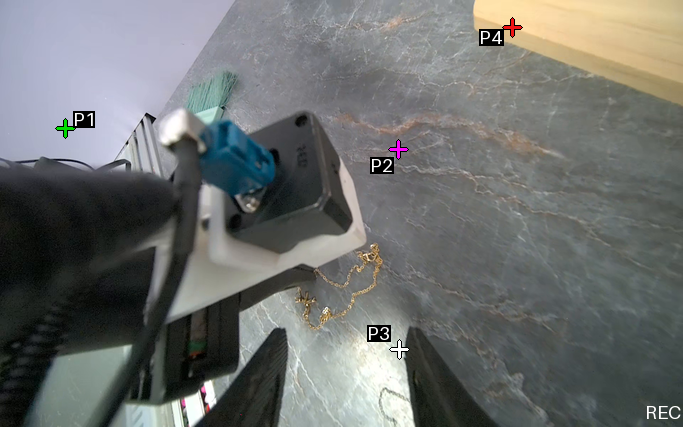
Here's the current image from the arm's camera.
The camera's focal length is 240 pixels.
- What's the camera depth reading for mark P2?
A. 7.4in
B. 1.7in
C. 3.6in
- A
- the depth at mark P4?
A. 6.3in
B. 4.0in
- A
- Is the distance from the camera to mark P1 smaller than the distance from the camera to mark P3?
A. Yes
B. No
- B
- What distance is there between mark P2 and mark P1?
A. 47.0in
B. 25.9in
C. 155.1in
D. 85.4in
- B
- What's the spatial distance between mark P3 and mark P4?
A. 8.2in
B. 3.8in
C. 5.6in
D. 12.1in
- A
